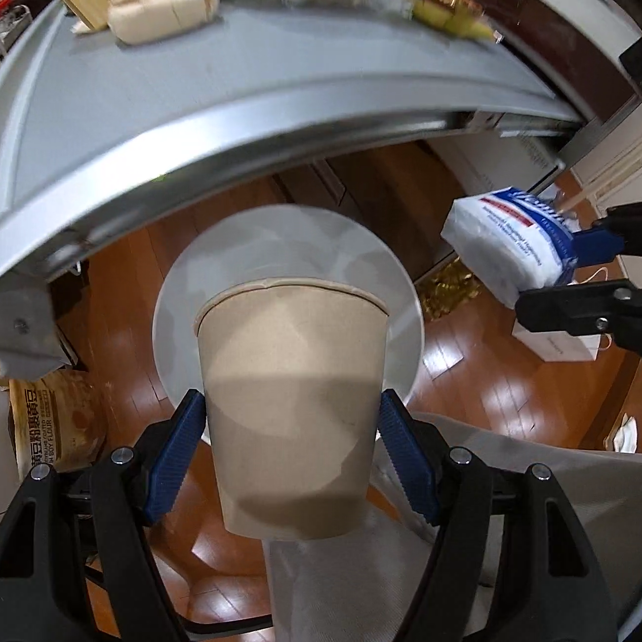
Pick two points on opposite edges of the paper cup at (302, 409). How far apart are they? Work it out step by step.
Actual size: about 5.9 cm
Endpoints: (206, 404), (377, 413)
Apparent size = sqrt((377 - 206)^2 + (413 - 404)^2) = 171 px
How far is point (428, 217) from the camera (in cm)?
85.8
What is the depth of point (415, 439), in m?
0.08
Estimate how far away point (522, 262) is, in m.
0.09
